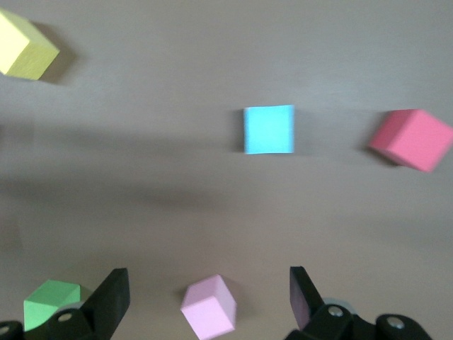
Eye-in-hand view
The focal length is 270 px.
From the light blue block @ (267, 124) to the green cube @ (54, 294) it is 17.4in.
